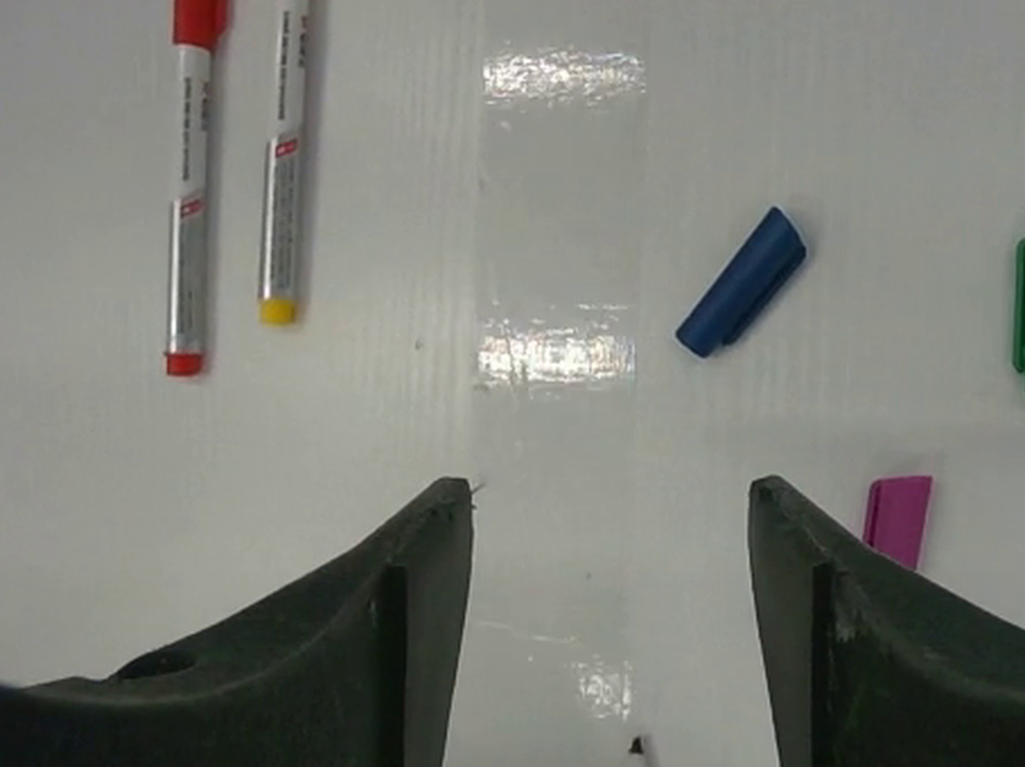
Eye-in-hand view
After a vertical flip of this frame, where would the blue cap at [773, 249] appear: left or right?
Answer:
right
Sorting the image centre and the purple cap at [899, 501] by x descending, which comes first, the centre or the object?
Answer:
the object
